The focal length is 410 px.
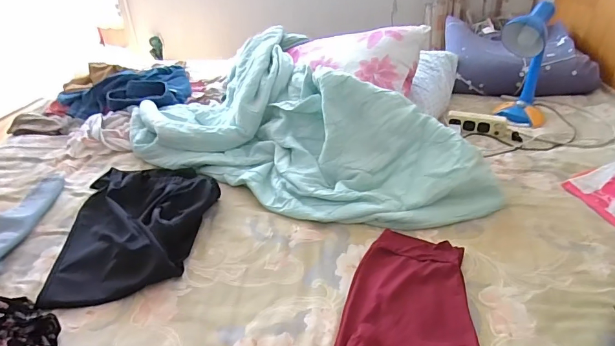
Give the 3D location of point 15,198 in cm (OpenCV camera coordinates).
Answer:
(-72.0, 6.4, 104.1)

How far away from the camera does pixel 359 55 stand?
3.923ft

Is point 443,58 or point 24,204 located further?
point 443,58

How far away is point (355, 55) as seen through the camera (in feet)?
3.948

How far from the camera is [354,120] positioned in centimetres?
100.4

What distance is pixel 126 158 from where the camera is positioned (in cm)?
121.1

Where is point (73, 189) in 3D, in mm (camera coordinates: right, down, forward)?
(-594, 43, 1068)

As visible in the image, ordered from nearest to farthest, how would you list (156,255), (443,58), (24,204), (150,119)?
(156,255) < (24,204) < (150,119) < (443,58)

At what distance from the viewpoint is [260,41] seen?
1346 millimetres

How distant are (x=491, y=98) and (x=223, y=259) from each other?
1117mm

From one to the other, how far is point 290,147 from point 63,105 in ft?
3.075

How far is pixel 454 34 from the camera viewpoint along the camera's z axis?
1656 millimetres

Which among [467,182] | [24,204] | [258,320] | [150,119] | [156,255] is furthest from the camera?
[150,119]

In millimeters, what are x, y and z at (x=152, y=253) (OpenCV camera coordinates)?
(-292, 151, 788)

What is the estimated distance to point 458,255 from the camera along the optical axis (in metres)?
0.776

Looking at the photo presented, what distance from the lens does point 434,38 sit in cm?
230.2

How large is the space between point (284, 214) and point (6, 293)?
0.542 metres

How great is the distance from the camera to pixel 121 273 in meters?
0.784

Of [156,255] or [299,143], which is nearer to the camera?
[156,255]

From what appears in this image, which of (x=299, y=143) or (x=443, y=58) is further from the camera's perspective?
(x=443, y=58)

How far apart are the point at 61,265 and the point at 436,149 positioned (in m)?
0.833

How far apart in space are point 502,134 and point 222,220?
849 mm

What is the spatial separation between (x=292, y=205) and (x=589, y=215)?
0.668 m
